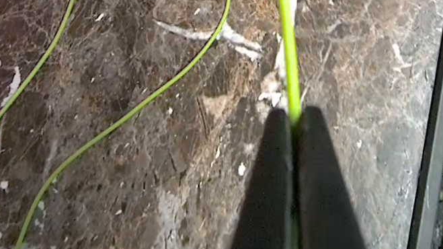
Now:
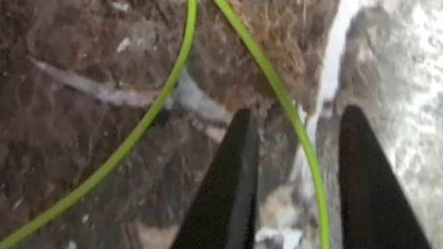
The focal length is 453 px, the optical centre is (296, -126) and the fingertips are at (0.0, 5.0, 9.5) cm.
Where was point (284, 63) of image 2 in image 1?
[270, 14]
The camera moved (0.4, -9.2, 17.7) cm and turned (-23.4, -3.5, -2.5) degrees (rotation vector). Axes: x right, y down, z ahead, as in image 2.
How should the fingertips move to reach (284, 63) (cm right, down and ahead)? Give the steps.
Same point in image 1: (270, 14)
Lens distortion: small
With the camera's turn undone = (270, 14) rotated by (23.4, 3.5, 2.5) degrees = (297, -176)
Shift in y = -176 − 63 = -239 px
Pixels from centre = -176 − (-126) = -50 px
Depth = (focal length × move down − pixels from centre × move ahead) / shift = (453 × (-9.2) − (-50) × 17.7) / (-239) = (-4167.6 − (-885)) / (-239) = -3282.6 / (-239) = 13.7 cm
Right of the camera ≈ -0.4 cm
Down from the camera ≈ 5.3 cm
From the fingertips = (right, down, depth) − fingertips = (-0.4, 5.3, 13.7) − (0.0, 5.0, 9.5) = (-0.4, 0.3, 4.2) cm
Would the fingertips close on that exact spot? no
